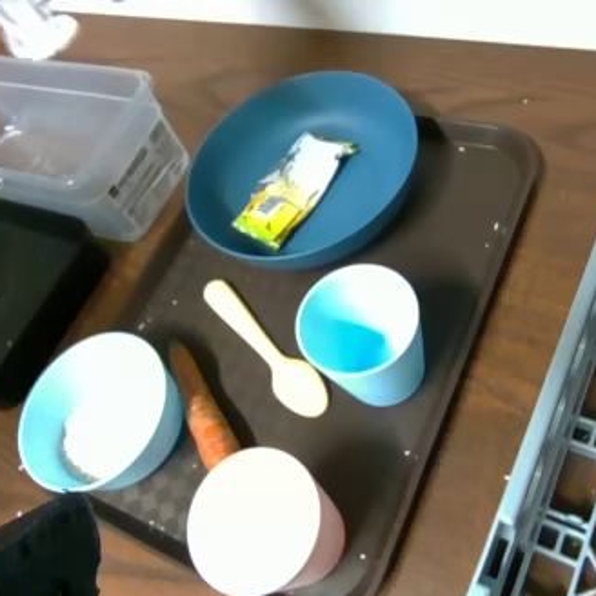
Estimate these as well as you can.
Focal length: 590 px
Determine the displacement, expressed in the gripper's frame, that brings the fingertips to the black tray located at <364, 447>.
left: 0.4 inches, then down: 6.9 inches, then forward: 10.3 inches
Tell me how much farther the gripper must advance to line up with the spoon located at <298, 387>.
approximately 11.9 inches
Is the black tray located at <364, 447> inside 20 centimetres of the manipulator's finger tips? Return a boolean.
false
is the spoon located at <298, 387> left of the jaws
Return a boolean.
true
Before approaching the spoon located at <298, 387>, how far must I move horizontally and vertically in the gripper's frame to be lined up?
left: 2.3 inches, then down: 5.9 inches
